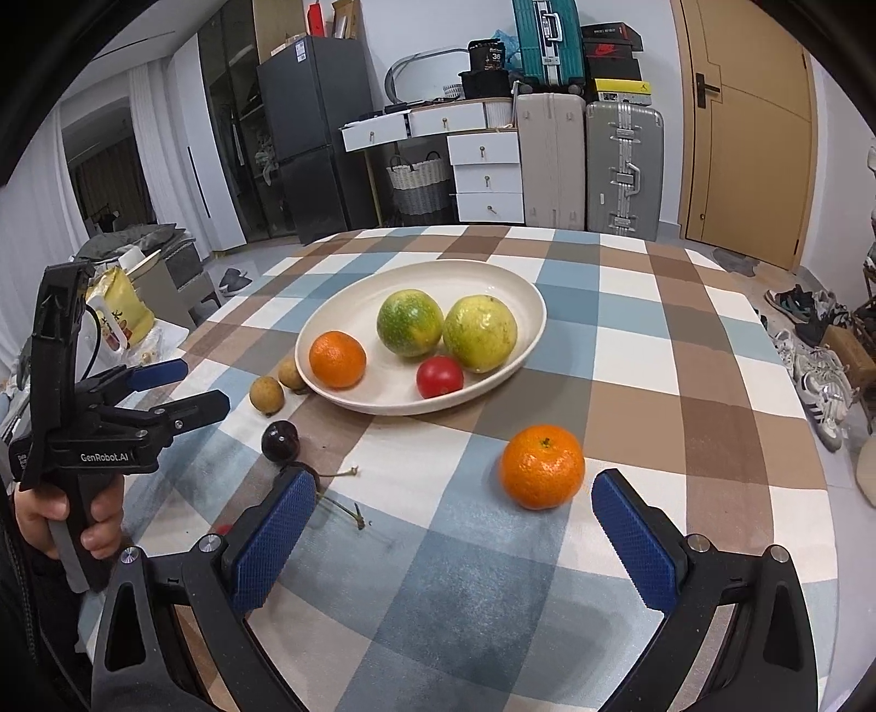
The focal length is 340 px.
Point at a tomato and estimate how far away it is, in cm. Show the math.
Pixel: (439, 374)
Edges: (417, 381), (461, 369)
Apparent size = sqrt((461 - 417)^2 + (381 - 369)^2) = 46 px
True size ≈ 3.0 cm
Distance = focal length * true size / apparent size = 340 * 3.0 / 46 = 22.2 cm
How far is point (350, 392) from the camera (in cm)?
24.7
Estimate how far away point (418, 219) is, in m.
1.847
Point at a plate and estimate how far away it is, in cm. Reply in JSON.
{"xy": [387, 389], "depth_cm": 24.8}
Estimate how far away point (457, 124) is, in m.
1.351
